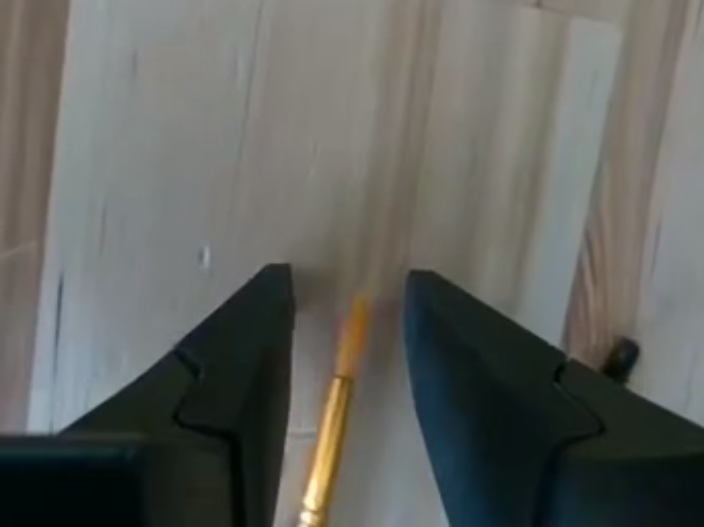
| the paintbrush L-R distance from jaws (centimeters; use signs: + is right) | -0.6 |
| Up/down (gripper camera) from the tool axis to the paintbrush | down |
